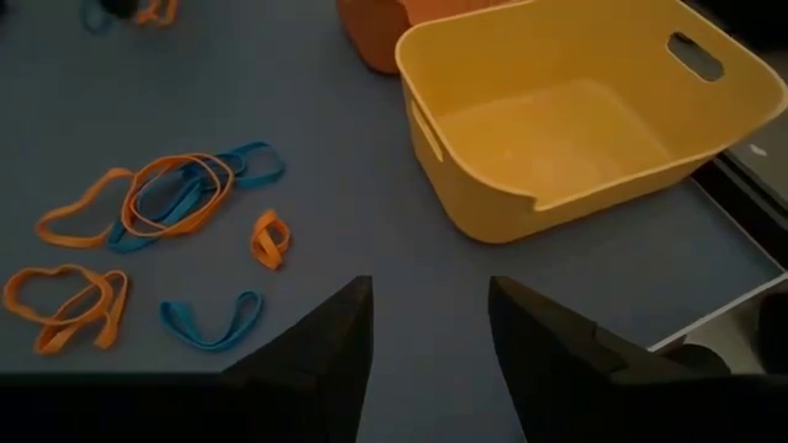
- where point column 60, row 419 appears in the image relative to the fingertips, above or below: Below.
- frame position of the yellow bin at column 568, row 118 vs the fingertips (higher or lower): Higher.
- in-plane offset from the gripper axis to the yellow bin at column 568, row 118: Right: 124 mm, then up: 22 mm.
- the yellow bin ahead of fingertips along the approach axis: 230 mm.
